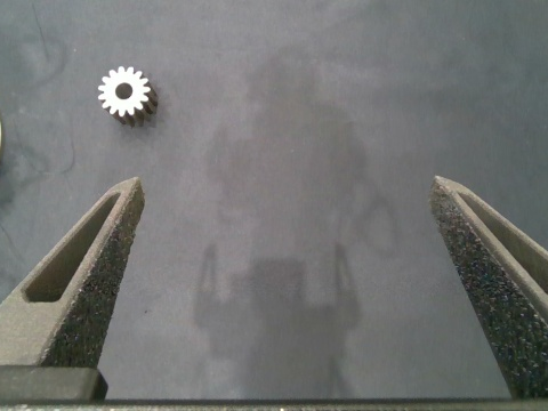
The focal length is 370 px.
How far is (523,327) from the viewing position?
84 mm

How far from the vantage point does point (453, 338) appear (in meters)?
0.30

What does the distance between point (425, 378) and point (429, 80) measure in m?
0.25

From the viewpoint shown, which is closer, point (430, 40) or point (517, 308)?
point (517, 308)

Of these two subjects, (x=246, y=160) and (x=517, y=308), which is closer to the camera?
(x=517, y=308)

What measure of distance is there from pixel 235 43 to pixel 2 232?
10.13 inches

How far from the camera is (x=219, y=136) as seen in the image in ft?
1.04

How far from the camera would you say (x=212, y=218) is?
30.7 cm

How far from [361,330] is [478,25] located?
287 mm

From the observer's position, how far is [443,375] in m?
0.30

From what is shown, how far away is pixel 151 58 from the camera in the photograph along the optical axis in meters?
0.32

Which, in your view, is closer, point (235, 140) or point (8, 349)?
point (8, 349)

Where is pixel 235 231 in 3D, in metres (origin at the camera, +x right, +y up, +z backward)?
(-0.032, -0.021, -0.306)

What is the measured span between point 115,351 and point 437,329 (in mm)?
259

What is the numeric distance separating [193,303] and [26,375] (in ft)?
0.80

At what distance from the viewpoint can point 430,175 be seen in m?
0.32

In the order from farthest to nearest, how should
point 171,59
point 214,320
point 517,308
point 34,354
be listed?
point 171,59
point 214,320
point 517,308
point 34,354

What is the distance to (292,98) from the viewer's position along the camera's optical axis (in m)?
0.32

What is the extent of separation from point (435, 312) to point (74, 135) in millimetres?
336

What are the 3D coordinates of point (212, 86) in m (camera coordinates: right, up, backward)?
(-0.054, 0.104, -0.322)

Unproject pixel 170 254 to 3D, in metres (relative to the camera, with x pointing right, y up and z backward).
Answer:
(-0.086, -0.040, -0.301)

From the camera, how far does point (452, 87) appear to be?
33.2 cm

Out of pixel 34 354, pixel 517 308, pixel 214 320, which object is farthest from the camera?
pixel 214 320
